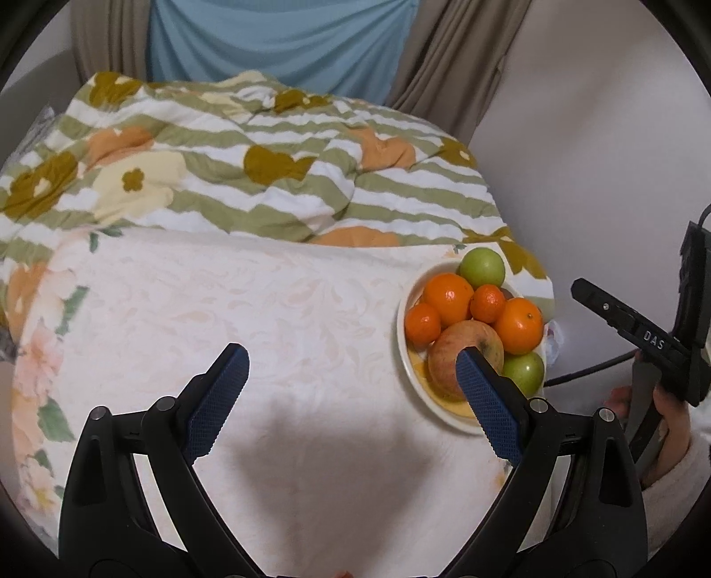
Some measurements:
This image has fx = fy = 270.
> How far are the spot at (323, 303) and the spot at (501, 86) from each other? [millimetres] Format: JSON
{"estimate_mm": 1273}
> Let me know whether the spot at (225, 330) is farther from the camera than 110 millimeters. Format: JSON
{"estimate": true}
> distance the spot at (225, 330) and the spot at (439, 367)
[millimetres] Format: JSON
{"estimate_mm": 193}
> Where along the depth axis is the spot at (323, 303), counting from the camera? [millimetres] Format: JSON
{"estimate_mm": 272}
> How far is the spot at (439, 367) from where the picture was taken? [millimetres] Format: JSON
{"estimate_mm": 211}
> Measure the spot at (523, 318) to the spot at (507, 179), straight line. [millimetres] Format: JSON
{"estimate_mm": 948}
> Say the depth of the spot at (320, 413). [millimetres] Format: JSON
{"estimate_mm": 211}
